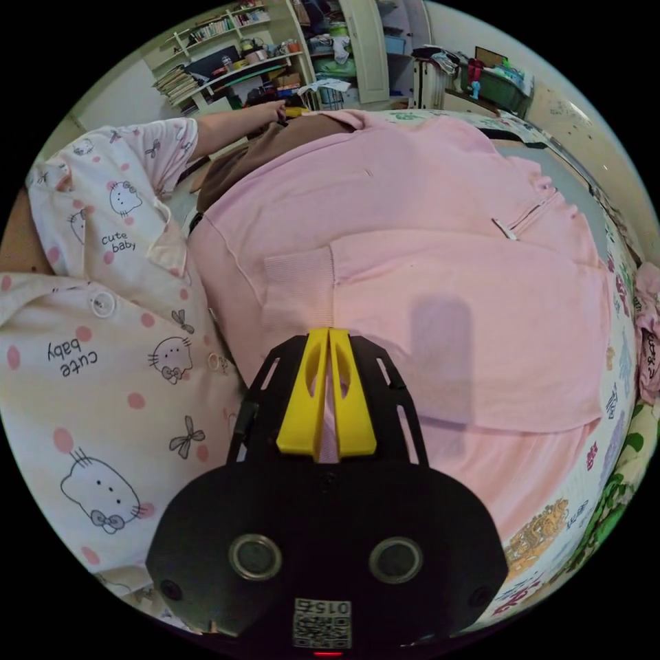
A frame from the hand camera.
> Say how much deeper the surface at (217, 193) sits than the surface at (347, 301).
4.2 inches
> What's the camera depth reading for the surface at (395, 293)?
7.1 inches
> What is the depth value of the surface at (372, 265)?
7.5 inches
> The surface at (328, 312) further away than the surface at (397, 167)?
no
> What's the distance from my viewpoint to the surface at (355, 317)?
7.2 inches
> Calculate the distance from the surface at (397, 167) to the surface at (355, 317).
9.8 inches
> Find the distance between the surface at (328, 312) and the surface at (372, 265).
2.7 inches
